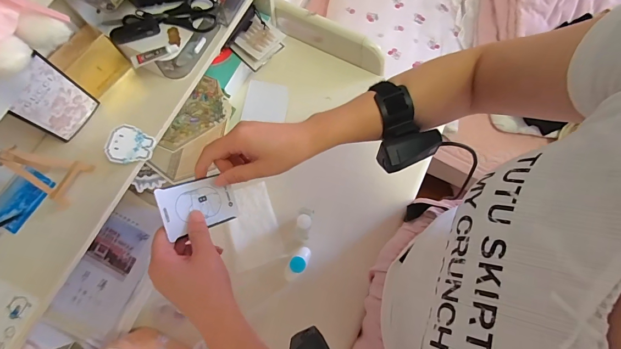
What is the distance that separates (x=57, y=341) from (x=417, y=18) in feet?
3.60

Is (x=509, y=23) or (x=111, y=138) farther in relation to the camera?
(x=509, y=23)

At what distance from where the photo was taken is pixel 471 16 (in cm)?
95.3

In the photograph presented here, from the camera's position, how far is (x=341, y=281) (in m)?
0.60

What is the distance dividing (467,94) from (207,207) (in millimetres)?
300

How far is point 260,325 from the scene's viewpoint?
55.7cm

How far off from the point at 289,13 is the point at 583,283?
2.142 feet

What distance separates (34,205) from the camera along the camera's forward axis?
467 mm

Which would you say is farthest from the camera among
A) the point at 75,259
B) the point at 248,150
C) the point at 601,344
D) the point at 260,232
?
the point at 260,232

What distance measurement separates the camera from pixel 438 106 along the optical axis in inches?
13.97

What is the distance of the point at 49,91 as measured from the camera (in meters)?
0.42

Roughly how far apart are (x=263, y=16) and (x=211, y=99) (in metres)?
0.20

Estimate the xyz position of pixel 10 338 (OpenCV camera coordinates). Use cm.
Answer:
(-38.8, 21.2, 42.3)

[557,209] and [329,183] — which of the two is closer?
[557,209]

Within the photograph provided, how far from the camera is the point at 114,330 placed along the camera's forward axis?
522 mm

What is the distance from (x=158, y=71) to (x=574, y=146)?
53.6cm

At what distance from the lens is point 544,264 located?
0.627 ft

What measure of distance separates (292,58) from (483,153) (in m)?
0.60

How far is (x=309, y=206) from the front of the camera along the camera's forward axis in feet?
2.05

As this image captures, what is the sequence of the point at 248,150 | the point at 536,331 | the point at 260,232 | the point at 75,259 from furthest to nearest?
the point at 260,232 > the point at 75,259 > the point at 248,150 > the point at 536,331

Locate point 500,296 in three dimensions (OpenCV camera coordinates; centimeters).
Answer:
(11.9, 7.6, 20.6)

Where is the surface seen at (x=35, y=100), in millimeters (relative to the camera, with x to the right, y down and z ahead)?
(-343, -92, 409)

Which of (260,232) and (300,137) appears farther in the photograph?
(260,232)
